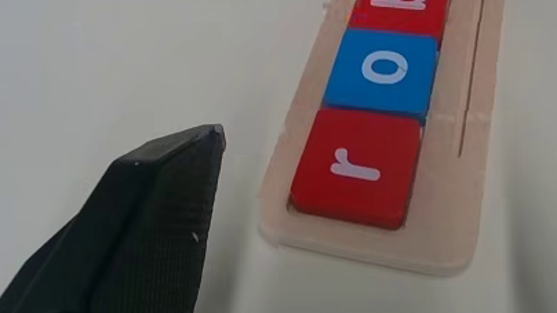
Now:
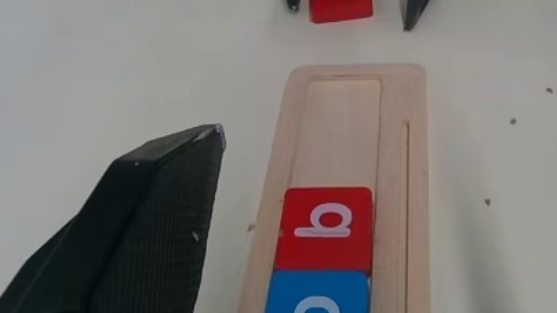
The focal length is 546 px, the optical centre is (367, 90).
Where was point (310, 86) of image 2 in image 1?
out of view
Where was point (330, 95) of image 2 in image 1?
out of view
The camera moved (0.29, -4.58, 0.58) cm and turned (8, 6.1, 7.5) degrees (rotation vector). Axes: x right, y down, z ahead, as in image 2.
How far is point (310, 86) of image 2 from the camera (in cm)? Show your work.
Same point in image 1: out of view, so can't triangulate
Depth by eye ≈ 22.9 cm
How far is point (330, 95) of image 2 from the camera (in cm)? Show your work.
Same point in image 1: out of view, so can't triangulate
Depth by eye ≈ 22.3 cm
